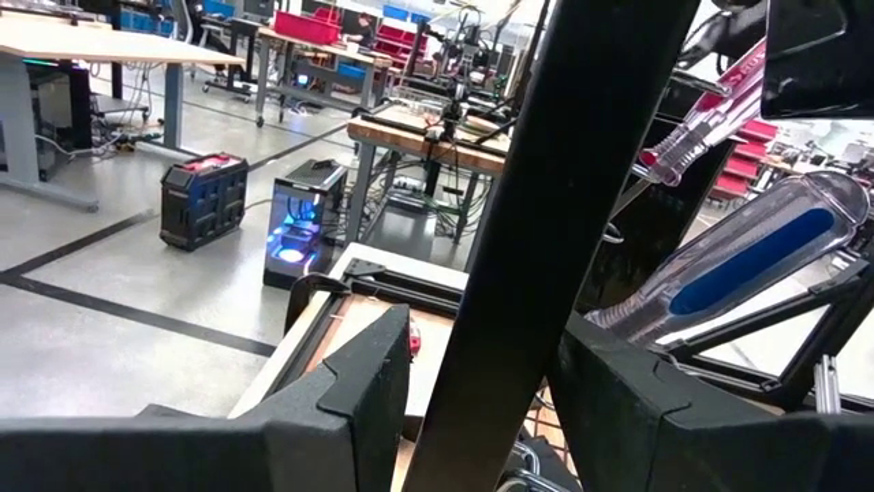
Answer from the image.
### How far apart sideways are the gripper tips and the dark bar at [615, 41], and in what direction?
18 mm to the right, more or less.

